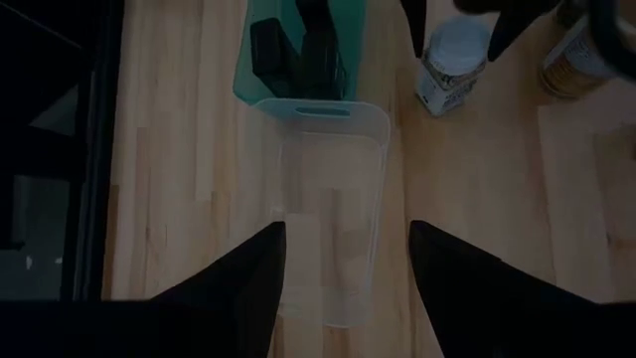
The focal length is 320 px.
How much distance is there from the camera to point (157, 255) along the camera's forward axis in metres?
0.41

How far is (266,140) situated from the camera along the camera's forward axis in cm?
39.8

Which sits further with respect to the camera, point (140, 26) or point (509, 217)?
point (140, 26)

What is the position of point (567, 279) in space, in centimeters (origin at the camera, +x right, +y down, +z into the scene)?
(24.0, 9.5, 30.9)

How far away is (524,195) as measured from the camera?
1.074 ft

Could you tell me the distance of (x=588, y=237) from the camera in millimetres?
310

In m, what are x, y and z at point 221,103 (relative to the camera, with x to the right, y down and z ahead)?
(-0.130, -0.102, 0.419)

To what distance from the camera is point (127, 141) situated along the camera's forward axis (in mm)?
444

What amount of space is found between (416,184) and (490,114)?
0.11 m

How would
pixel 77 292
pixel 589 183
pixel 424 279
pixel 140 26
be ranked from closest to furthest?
pixel 424 279 → pixel 589 183 → pixel 77 292 → pixel 140 26

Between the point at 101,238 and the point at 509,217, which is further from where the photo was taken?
the point at 101,238

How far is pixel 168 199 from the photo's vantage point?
0.42 metres

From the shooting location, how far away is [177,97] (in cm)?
43.6

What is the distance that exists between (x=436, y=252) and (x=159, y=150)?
0.43m

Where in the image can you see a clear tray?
(328, 189)

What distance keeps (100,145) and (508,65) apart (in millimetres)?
522

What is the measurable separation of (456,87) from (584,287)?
23.0cm

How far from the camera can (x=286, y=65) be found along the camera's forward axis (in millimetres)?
320
